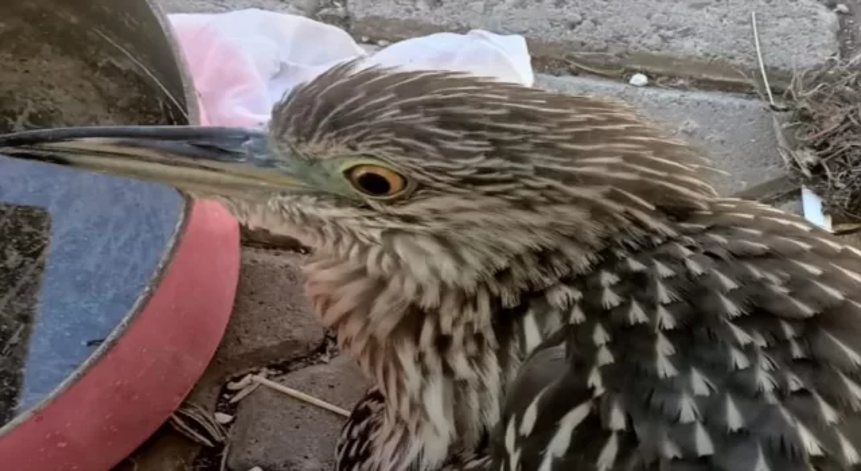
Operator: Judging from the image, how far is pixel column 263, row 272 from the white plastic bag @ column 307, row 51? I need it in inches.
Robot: 4.3 in
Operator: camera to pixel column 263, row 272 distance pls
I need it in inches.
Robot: 32.9 in
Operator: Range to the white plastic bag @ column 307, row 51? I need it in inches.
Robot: 34.7 in
